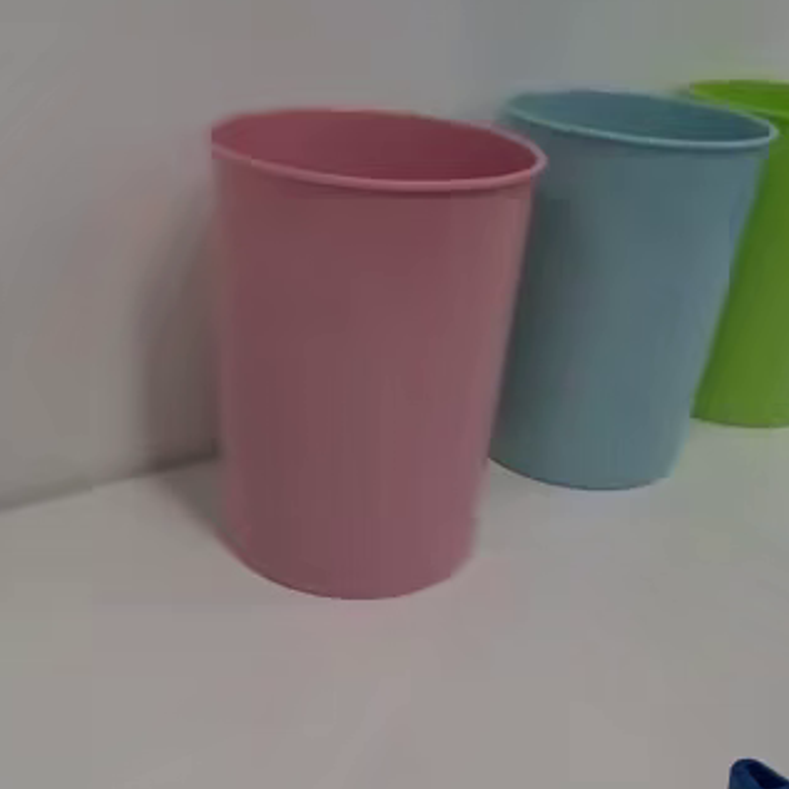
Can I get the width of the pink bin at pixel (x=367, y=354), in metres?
I'd say 0.146 m.
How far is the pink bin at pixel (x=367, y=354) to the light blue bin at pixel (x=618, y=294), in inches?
Roughly 7.8 in in a straight line.
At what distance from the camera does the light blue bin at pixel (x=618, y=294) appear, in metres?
That's 0.576 m.
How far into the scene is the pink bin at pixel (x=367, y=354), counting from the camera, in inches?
The camera is 18.0 in from the pink bin at pixel (x=367, y=354).
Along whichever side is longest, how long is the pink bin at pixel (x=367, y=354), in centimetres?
Estimated 27.0 cm.
